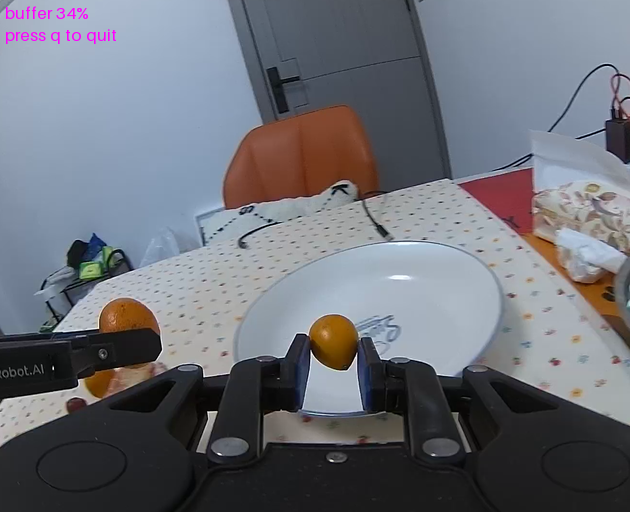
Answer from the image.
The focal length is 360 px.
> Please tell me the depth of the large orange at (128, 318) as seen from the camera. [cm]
Somewhere near 18.3 centimetres.
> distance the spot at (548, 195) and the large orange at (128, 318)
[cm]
Around 38.6 centimetres, point to point.
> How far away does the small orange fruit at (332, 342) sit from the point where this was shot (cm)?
I'd say 13.5 centimetres.
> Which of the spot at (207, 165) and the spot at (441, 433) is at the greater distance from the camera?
I'd go with the spot at (207, 165).
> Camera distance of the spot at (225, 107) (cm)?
It's about 165.1 centimetres away.
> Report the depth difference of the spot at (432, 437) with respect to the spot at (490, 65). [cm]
Approximately -99.5 centimetres.
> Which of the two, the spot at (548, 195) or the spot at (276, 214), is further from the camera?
Farther: the spot at (276, 214)
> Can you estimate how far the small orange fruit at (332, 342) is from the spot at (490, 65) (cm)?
Close to 132.1 centimetres.
